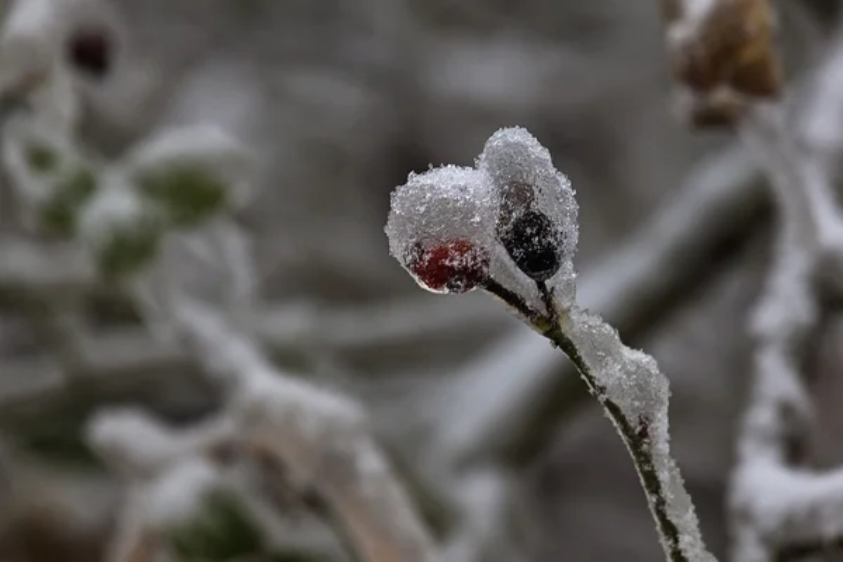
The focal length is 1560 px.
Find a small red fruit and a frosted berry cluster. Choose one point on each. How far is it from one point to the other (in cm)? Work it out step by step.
Small red fruit: at (448, 264), depth ≈ 12.6 cm
Frosted berry cluster: at (488, 221), depth ≈ 12.7 cm
Offset in the image plane ≈ 0.5 cm
Depth offset = 12.7 - 12.6 = 0.1 cm
Total distance = √(offset in the image plane² + depth offset²) = √(0.5² + 0.1²) = 0.5 cm
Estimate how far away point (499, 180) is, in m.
0.13
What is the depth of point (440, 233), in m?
0.13
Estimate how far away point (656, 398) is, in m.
0.14
